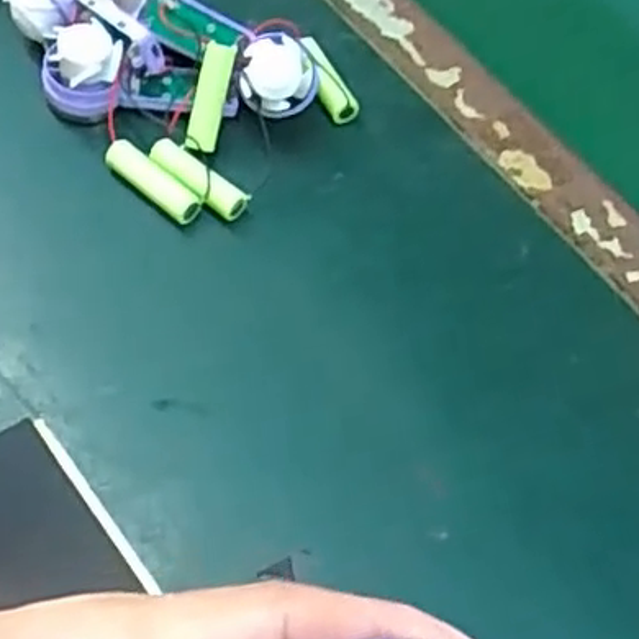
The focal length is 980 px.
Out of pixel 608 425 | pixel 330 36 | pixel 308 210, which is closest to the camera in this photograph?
pixel 608 425

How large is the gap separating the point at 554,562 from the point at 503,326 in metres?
0.107

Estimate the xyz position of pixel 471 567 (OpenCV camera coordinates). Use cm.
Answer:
(5.7, 9.4, 37.5)

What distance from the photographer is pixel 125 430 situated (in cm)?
38.8

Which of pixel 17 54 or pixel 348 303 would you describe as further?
pixel 17 54

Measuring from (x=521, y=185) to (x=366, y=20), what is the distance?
0.135 meters

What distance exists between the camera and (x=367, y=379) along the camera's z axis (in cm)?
41.1

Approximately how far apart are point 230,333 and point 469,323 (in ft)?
0.350

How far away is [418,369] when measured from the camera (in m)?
0.419

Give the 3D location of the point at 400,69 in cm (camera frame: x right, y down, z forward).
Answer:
(4.4, -13.4, 51.9)

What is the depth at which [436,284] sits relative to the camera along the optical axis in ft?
1.465

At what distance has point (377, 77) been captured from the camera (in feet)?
1.687

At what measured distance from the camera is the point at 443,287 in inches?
17.57

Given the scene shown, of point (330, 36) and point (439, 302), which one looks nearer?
point (439, 302)

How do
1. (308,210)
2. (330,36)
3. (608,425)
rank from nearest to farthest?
(608,425) → (308,210) → (330,36)

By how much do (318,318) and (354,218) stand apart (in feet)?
0.204

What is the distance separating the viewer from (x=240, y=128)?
0.477m

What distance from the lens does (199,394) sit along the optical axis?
0.400m

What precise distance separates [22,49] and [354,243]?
0.664 feet

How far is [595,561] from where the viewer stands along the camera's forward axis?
38.2 cm

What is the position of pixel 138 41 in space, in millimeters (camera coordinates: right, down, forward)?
(-84, -130, 448)

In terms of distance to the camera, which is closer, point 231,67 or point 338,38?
point 231,67

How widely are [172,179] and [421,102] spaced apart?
145 mm
